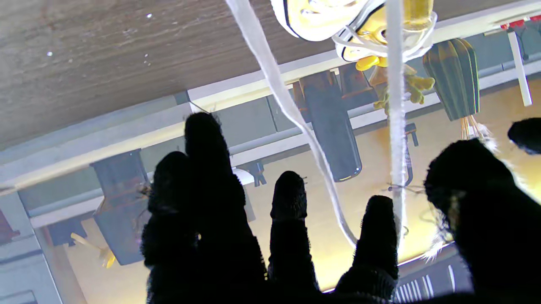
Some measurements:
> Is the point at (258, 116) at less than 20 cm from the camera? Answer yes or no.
No
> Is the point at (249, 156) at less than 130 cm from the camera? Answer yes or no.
Yes
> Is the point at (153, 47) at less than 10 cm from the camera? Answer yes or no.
No
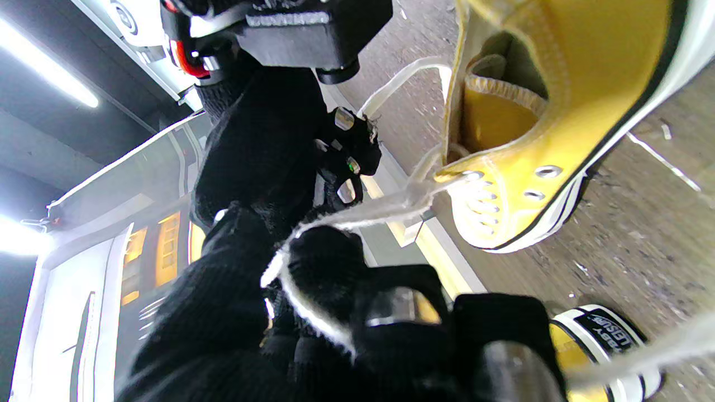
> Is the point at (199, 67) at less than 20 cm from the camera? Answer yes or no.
Yes
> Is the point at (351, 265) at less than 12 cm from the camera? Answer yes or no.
Yes
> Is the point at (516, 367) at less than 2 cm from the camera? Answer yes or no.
No
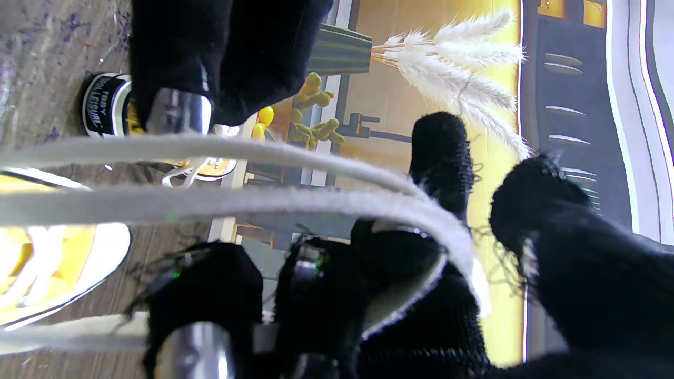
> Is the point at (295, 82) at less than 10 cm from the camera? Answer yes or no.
No
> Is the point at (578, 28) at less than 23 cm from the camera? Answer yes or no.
No
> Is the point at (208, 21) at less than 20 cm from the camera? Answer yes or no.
Yes
